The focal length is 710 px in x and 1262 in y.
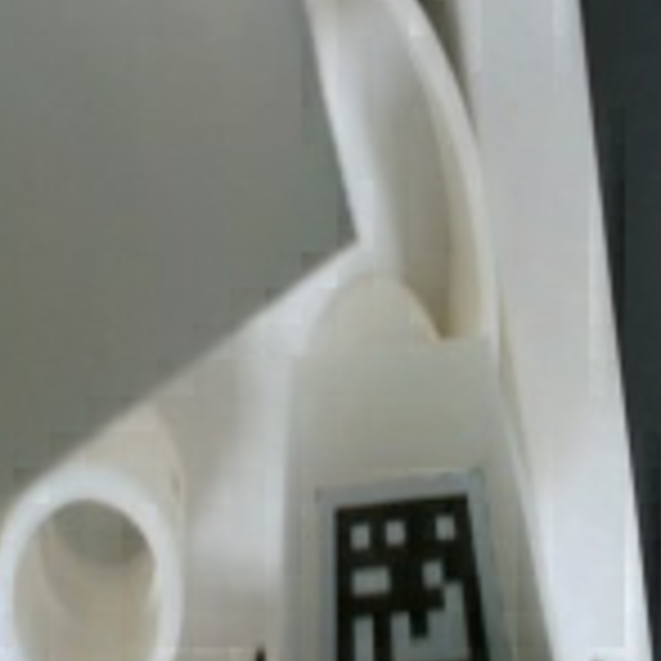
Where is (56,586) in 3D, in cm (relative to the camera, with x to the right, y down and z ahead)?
(-5.7, 3.0, 15.3)

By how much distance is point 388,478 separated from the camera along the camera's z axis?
0.121m

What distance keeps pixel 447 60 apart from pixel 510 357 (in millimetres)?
34

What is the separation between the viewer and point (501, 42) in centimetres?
12.1

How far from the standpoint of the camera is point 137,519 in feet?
0.480

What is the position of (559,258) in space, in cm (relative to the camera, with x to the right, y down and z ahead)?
(4.3, -0.8, 13.1)

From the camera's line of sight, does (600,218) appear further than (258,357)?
No

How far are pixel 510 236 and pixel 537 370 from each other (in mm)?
17

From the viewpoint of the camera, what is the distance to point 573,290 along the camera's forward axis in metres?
0.133

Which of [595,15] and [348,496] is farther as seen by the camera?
[595,15]

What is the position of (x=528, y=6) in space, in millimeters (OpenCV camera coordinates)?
(34, -31, 120)

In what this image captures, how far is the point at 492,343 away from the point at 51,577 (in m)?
0.095

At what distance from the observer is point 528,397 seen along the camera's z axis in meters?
0.137

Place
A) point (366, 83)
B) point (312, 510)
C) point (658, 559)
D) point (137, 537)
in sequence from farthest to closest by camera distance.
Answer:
1. point (658, 559)
2. point (137, 537)
3. point (366, 83)
4. point (312, 510)

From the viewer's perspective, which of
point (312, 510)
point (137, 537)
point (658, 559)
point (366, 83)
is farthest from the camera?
point (658, 559)

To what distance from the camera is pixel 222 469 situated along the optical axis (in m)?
0.159

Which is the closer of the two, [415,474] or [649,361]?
[415,474]

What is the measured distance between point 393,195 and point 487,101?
28 millimetres

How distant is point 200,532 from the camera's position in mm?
162

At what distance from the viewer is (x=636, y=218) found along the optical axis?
16.6 cm

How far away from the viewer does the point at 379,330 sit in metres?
0.150

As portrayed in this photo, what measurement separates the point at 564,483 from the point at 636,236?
4.7 cm

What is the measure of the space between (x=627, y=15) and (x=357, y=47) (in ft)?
0.207
